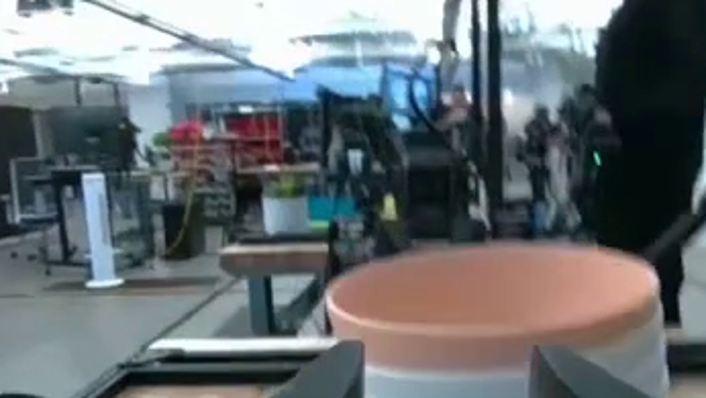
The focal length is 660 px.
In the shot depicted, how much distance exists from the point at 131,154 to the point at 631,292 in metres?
5.808

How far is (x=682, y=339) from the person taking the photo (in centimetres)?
78.9

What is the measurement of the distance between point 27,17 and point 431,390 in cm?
611.9

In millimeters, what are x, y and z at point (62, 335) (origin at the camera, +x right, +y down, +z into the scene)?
(-1798, 855, 4155)

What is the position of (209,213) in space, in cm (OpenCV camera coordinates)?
(-123.7, 13.7, 585.6)

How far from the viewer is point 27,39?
559.6 cm

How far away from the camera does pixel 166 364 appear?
825 mm

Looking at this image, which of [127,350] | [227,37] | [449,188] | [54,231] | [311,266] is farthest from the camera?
[54,231]

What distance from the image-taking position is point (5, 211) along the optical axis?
5.691 meters

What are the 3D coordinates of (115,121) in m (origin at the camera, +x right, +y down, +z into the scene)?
(-1.949, -0.625, 5.673)

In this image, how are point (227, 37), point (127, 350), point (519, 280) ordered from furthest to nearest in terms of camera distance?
point (227, 37)
point (127, 350)
point (519, 280)

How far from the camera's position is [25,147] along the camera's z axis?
578.0cm

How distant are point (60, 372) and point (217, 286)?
192.8 centimetres

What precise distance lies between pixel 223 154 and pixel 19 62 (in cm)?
175.6

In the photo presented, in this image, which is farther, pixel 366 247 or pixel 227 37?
pixel 227 37

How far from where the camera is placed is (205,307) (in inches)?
184.98

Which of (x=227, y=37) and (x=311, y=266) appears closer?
(x=311, y=266)

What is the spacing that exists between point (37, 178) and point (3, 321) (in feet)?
5.488

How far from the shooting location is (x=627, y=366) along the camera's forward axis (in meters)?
0.237

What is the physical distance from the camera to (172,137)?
225.57 inches

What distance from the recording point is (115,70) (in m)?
5.651

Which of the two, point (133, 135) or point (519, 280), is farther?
point (133, 135)

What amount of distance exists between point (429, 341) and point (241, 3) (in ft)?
18.212
